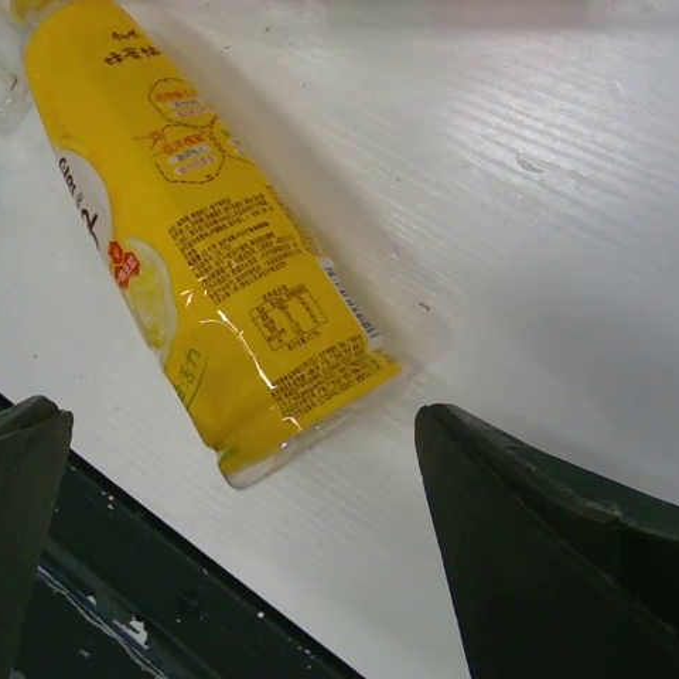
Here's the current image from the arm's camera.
[request] If a printed copy of the photo were rotated by 180 degrees twice, where would the yellow bottle at (221,269) be, right or left?
[reply] Left.
[request] Turn the image a quarter turn anticlockwise: which of the yellow bottle at (221,269) or the black mounting rail at (120,594) is then nearer the left-hand edge?
[reply] The yellow bottle.
[request] Which side of the frame should the arm head for if it wants to avoid the yellow bottle at (221,269): right or left?
[reply] Right.
[request] Suppose a lens blur is added that grows stronger with distance from the camera. Which of the black mounting rail at (120,594) or the yellow bottle at (221,269) would be more blurred?
[reply] The black mounting rail.
